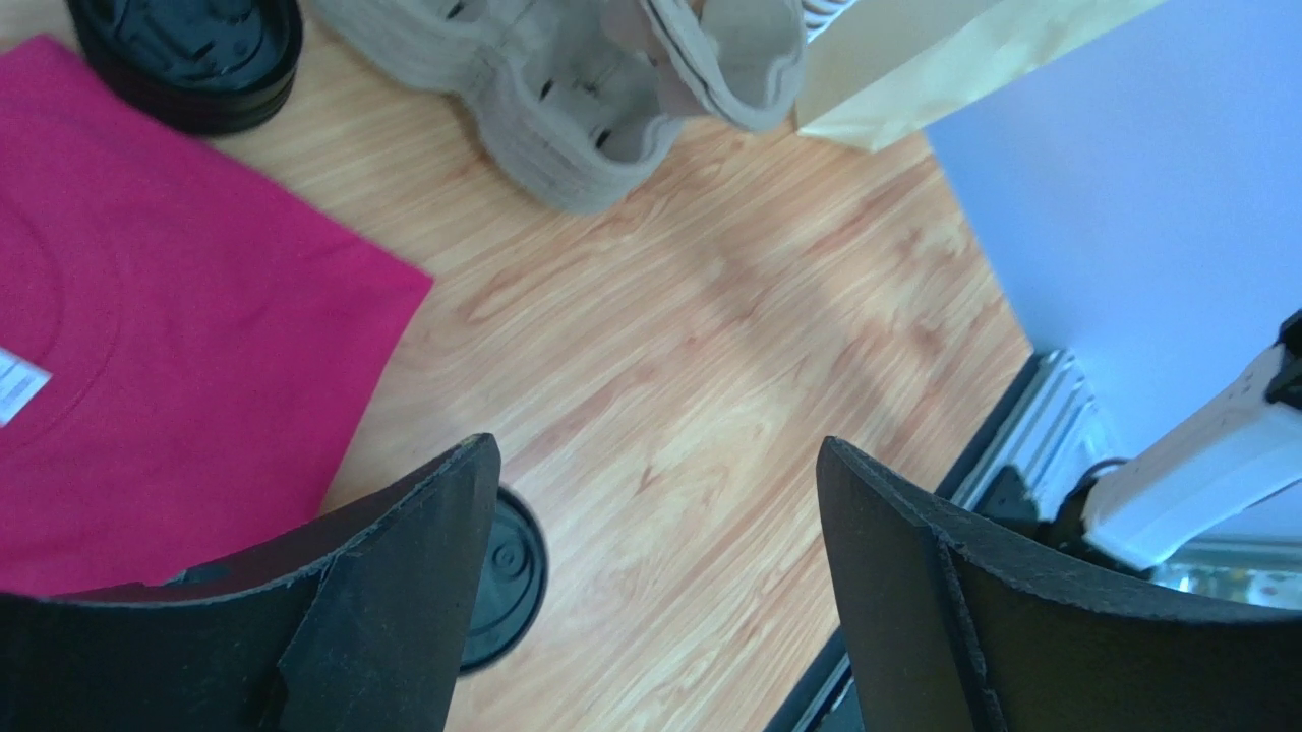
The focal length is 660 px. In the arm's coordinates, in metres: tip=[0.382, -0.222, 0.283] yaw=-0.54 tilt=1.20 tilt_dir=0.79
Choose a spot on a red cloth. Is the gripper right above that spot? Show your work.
Red cloth: at (205, 308)
Spot straight below the gripper: (412, 505)
Offset right in the picture ~ -0.108 m
Offset up in the picture ~ 0.089 m
Picture right, in the arm's axes = (cos(yaw), sin(yaw)) = (cos(-0.54), sin(-0.54)) = (0.858, -0.514)
Picture up, in the arm's axes = (-sin(yaw), cos(yaw)) = (0.514, 0.858)
Move = offset right * picture right + offset up * picture up = -0.108 * (0.858, -0.514) + 0.089 * (0.514, 0.858) = (-0.047, 0.132) m
Target = tip + move = (0.382, -0.222) + (-0.047, 0.132) = (0.335, -0.090) m
Distance to move = sqrt((-0.047)**2 + 0.132**2) = 0.140 m
Lined up (within 0.02 m)? 0.140 >= 0.02, so no
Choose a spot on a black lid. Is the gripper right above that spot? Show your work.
Black lid: at (196, 57)
Spot straight below the gripper: (412, 505)
Offset right in the picture ~ -0.128 m
Offset up in the picture ~ 0.204 m
Picture right, in the arm's axes = (cos(yaw), sin(yaw)) = (cos(-0.54), sin(-0.54)) = (0.858, -0.514)
Picture up, in the arm's axes = (-sin(yaw), cos(yaw)) = (0.514, 0.858)
Move = offset right * picture right + offset up * picture up = -0.128 * (0.858, -0.514) + 0.204 * (0.514, 0.858) = (-0.005, 0.241) m
Target = tip + move = (0.382, -0.222) + (-0.005, 0.241) = (0.377, 0.019) m
Distance to move = sqrt((-0.005)**2 + 0.241**2) = 0.241 m
Lined up (within 0.02 m)? 0.241 >= 0.02, so no
